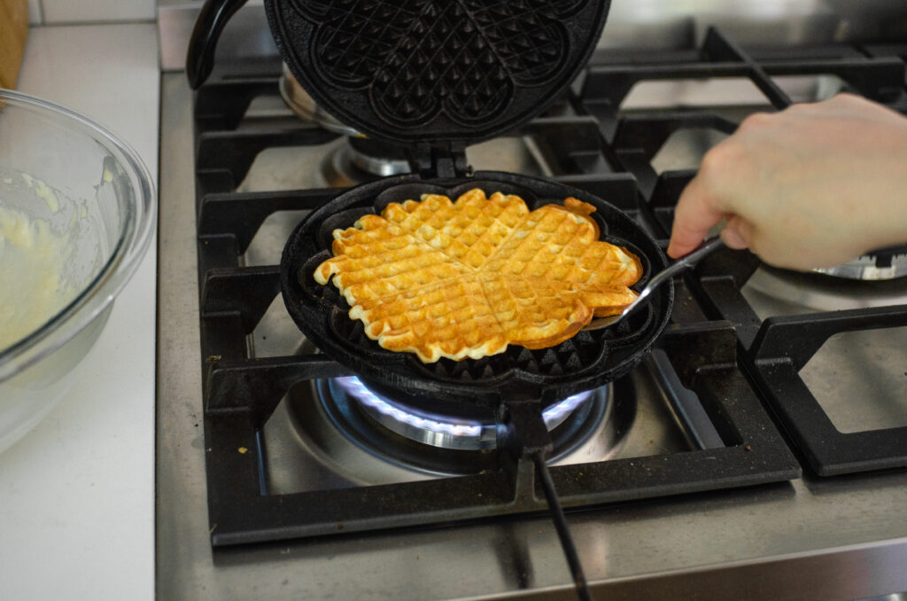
- How wide is the cast iron stove grate at (462,494) from the gripper's point of view, in millimetres? Answer in a sentence.
- Side to side, the width of the cast iron stove grate at (462,494) is about 309 mm.
- Along whichever side is longest, how long is the gas burner at (449,431), in millimetres? Answer in a sentence.
- Physically, the gas burner at (449,431) is about 173 mm in length.
- Do you think the cast iron stove grate at (462,494) or the waffle at (477,273) is closer to the camera? Answer in a sentence.
- Depth-wise, of the cast iron stove grate at (462,494) and the waffle at (477,273), the nearer is the cast iron stove grate.
- From the image, estimate how long the waffle at (477,273) really is. Use millimetres. Answer in a sentence.
- From one end to the other, the waffle at (477,273) is roughly 184 mm.
